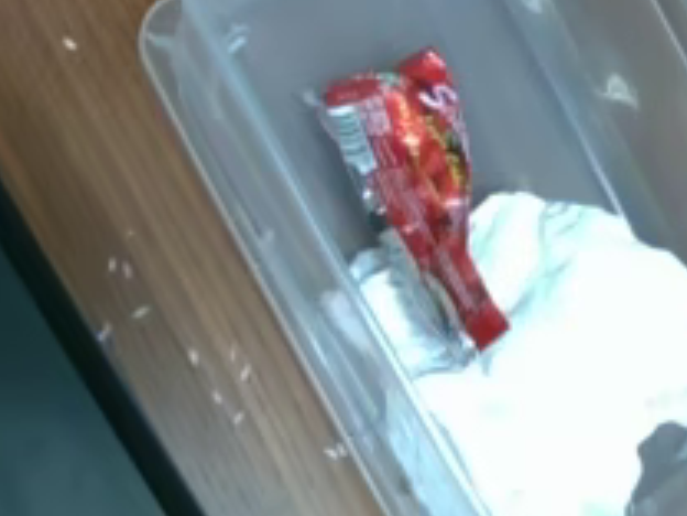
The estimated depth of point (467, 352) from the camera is 43.8 cm.
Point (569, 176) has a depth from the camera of 51.5 cm.
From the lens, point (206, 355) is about 45.6 cm away.
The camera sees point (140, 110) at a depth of 46.0 cm.
